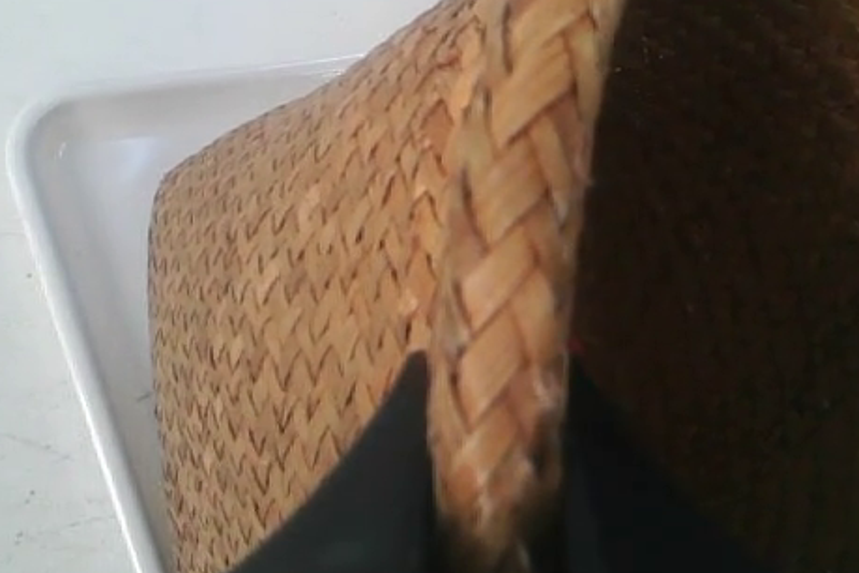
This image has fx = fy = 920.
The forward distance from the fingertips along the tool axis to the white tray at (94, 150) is twenty-three centimetres.
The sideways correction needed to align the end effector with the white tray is fifteen centimetres to the left.
